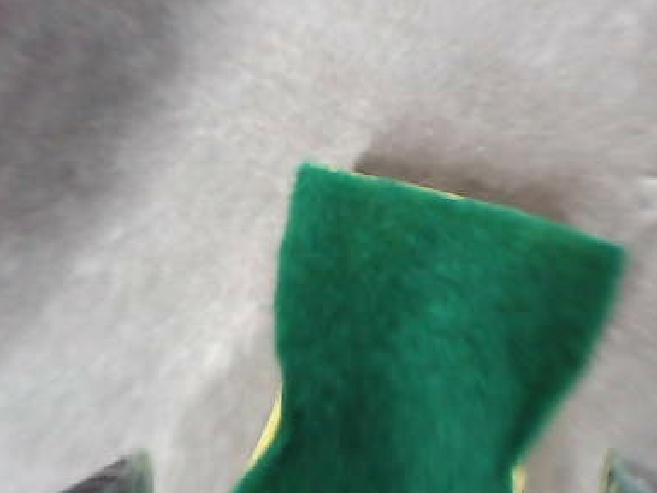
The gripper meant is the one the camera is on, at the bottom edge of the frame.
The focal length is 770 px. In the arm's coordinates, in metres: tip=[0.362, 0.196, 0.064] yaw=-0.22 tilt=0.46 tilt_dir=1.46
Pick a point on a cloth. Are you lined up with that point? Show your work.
Cloth: pixel (409, 445)
Where the gripper would land: (381, 463)
Offset right in the image ≈ 0.005 m
Offset up in the image ≈ 0.003 m
Image right, in the arm's axes = (cos(yaw), sin(yaw)) = (cos(-0.22), sin(-0.22)) = (0.976, -0.218)
Image up, in the arm's axes = (-sin(yaw), cos(yaw)) = (0.218, 0.976)
Move = offset right × image right + offset up × image up = 0.005 × (0.976, -0.218) + 0.003 × (0.218, 0.976) = (0.006, 0.002) m
New position = tip + move = (0.362, 0.196) + (0.006, 0.002) = (0.368, 0.198) m
Length of the move = √(0.006² + 0.002²) = 0.006 m
Lined up (within 0.02 m)? 0.006 < 0.02, so yes
